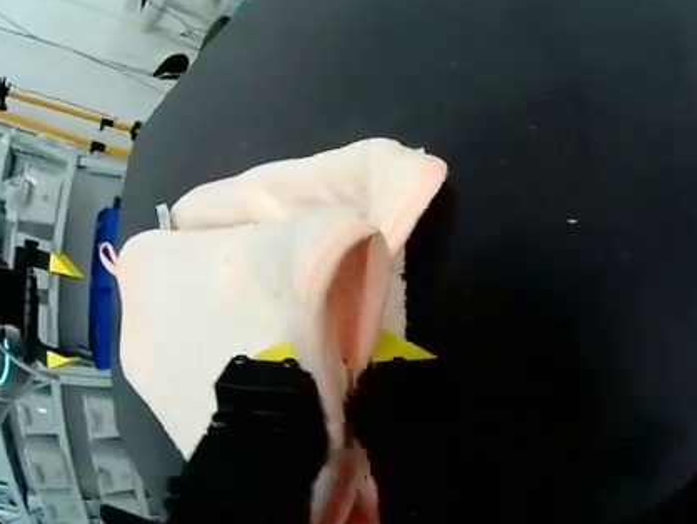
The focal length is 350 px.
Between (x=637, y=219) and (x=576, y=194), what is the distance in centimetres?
2.2

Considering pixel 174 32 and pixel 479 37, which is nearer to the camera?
pixel 479 37

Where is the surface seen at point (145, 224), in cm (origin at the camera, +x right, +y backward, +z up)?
(-29.1, -44.3, 4.4)

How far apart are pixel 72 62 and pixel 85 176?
845 mm

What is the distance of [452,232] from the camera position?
0.124 m

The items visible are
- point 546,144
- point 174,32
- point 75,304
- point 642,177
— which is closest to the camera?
point 642,177

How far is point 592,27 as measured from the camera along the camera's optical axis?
0.080 meters

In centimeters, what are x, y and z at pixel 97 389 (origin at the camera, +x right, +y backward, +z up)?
(-147.6, -161.2, -83.6)

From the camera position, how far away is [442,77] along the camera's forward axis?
0.422 ft

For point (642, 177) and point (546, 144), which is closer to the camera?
point (642, 177)

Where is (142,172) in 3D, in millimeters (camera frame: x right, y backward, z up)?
(-361, -522, 143)

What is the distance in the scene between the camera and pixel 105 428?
1.610 meters

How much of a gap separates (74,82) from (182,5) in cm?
98.4

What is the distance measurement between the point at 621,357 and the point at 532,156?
0.235 ft

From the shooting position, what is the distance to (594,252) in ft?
0.285

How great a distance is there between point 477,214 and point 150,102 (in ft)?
8.494

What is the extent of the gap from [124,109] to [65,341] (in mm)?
1582

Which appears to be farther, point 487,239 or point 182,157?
point 182,157

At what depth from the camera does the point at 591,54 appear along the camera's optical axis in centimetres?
8.3

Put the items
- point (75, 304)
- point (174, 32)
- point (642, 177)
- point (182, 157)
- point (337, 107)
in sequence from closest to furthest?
1. point (642, 177)
2. point (337, 107)
3. point (182, 157)
4. point (75, 304)
5. point (174, 32)

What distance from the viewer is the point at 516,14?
0.102m

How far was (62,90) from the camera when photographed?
152.3cm

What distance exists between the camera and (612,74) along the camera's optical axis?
7.8 centimetres
